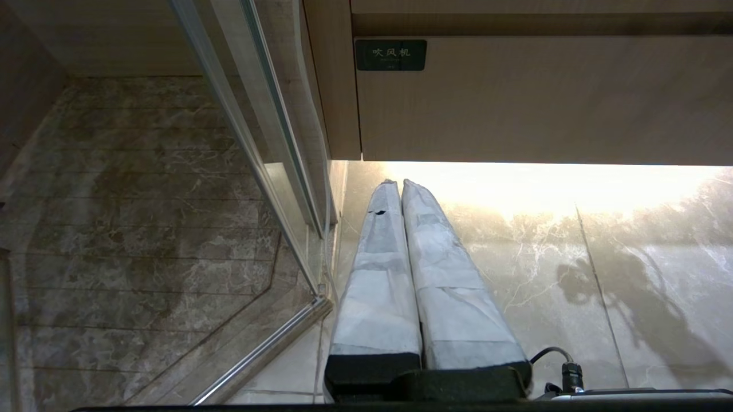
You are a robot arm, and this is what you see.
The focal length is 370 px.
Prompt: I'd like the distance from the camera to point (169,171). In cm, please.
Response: 91.0 cm

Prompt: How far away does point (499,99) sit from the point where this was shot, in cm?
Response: 56.8 cm

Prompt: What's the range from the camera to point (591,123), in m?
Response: 0.602 m

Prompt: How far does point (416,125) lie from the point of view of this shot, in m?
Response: 0.617 m

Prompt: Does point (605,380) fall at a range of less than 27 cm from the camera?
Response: no

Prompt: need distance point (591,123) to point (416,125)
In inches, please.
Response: 11.2 in

